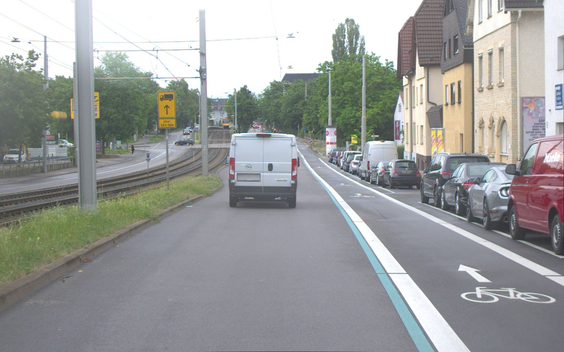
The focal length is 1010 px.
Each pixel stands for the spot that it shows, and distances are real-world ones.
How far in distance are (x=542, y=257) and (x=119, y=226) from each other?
24.4 feet

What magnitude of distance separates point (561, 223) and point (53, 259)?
320 inches

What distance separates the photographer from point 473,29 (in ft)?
177

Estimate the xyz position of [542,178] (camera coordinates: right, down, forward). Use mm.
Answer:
(4520, 100, 17348)

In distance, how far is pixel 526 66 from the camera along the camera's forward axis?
43.8 meters

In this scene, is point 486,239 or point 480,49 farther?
point 480,49

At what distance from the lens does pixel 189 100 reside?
34.5 m

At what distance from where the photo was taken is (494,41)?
50528 mm

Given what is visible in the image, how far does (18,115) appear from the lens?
77478 millimetres

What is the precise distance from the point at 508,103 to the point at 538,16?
193 inches

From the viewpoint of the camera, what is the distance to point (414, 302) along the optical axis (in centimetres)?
1062

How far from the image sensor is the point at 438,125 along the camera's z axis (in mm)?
76487

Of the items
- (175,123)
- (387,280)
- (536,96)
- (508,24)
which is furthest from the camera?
(508,24)

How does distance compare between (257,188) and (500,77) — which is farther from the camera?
(500,77)

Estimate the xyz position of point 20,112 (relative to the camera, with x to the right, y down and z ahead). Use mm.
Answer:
(-19962, -4570, 77378)

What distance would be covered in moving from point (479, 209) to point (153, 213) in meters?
7.75

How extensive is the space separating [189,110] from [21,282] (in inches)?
938

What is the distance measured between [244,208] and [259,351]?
21.0 m

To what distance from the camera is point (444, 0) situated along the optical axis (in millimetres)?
78321

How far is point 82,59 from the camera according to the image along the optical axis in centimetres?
1948

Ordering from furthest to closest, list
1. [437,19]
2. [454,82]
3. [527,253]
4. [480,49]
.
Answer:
[437,19]
[454,82]
[480,49]
[527,253]

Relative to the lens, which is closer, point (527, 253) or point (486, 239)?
point (527, 253)

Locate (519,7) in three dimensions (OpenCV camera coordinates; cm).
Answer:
(1025, -705, 4319)
